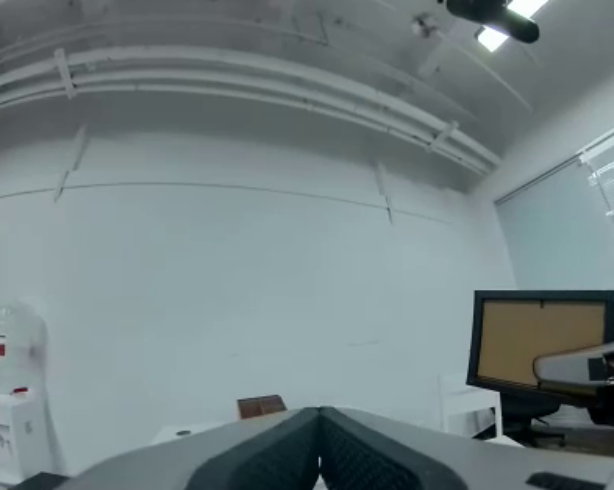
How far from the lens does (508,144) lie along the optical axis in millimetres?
2242

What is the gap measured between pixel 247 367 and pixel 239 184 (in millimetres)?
1227

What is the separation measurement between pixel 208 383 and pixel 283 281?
2.450 ft

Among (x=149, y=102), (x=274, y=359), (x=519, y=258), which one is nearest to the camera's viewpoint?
(x=274, y=359)

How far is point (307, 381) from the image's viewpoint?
1237mm

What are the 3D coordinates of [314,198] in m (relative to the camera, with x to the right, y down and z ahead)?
(0.059, -0.357, 1.838)

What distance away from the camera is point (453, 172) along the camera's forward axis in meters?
2.894

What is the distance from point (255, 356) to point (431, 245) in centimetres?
184.2

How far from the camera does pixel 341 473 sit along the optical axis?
0.224 feet

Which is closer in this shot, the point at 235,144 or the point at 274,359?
the point at 274,359

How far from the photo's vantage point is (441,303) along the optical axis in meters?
1.849

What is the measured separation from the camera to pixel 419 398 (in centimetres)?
141.0

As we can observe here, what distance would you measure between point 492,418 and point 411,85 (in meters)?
3.511

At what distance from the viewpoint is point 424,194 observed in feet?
7.850

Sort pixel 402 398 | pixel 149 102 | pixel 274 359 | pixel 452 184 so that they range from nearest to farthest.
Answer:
pixel 274 359 < pixel 402 398 < pixel 149 102 < pixel 452 184

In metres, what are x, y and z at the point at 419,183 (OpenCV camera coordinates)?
(1.210, -0.705, 2.450)

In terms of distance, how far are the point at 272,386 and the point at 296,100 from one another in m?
1.987

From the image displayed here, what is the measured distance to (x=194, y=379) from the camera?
1.061 m

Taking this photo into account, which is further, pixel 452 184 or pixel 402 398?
pixel 452 184

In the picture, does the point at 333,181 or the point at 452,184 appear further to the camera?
the point at 452,184

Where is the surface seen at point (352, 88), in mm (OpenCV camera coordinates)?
(322, -1181, 1644)

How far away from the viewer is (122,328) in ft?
3.444

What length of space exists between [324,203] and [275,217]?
421 mm
